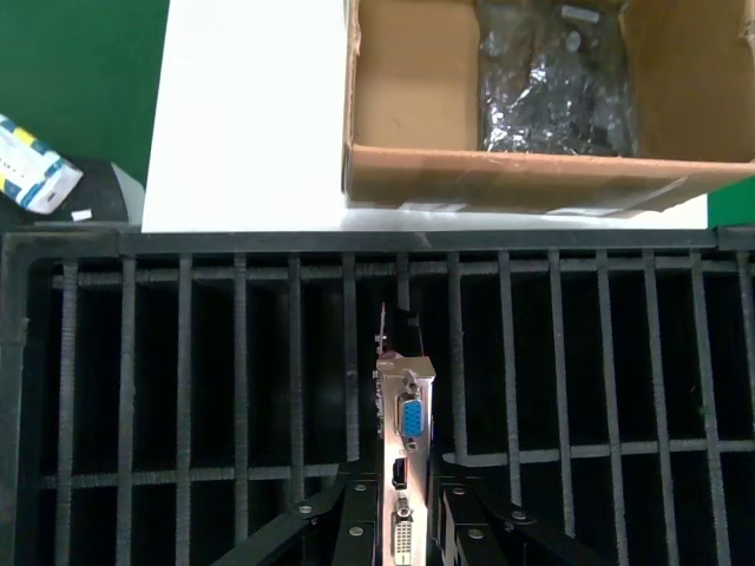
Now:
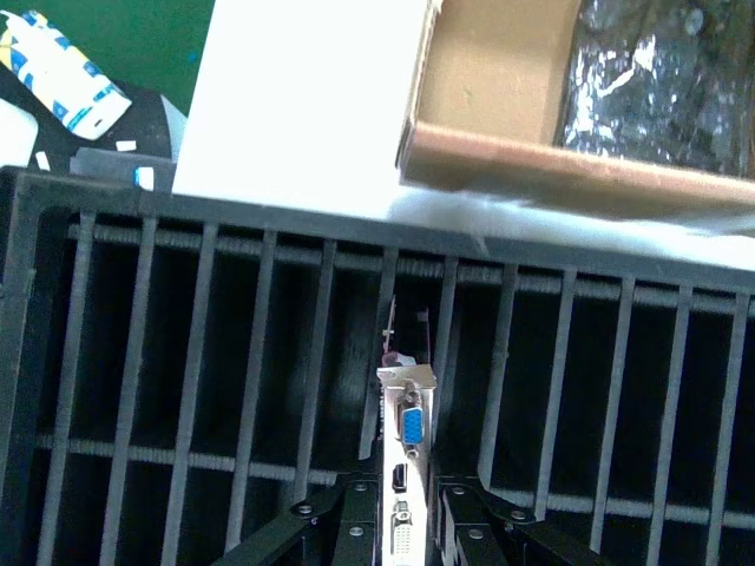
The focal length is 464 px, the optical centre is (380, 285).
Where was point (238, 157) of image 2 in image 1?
[199, 202]
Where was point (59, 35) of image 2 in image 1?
[4, 119]
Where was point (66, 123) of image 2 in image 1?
[19, 200]
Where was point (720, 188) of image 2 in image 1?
[610, 164]
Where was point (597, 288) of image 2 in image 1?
[529, 264]
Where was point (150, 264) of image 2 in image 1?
[133, 301]
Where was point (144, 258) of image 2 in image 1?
[127, 296]
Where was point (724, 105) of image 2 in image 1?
[612, 105]
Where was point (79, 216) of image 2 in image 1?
[62, 267]
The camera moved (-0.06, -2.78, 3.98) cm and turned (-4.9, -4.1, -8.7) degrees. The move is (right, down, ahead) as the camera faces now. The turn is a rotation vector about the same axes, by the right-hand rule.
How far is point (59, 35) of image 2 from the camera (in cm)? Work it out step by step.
In image 1: (4, 119)
Lens distortion: small
With the camera's turn undone = (4, 119) rotated by (4.9, 4.1, 8.7) degrees = (74, 30)
Parallax in x = 74 - 59 = 15 px
Pixels from centre = 74 - 380 = -306 px
Depth = (focal length * move right - pixels from centre * move ahead) / parallax = (464 * (-0.06) - (-306) * 3.98) / 15 = (-27.84 - (-1217.88)) / 15 = 1190.04 / 15 = 79.3 cm
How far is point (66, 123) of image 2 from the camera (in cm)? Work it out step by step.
In image 1: (19, 200)
Lens distortion: small
With the camera's turn undone = (19, 200) rotated by (4.9, 4.1, 8.7) degrees = (81, 113)
Parallax in x = 81 - 66 = 15 px
Pixels from centre = 81 - 380 = -299 px
Depth = (focal length * move right - pixels from centre * move ahead) / parallax = (464 * (-0.06) - (-299) * 3.98) / 15 = (-27.84 - (-1190.02)) / 15 = 1162.18 / 15 = 77.5 cm
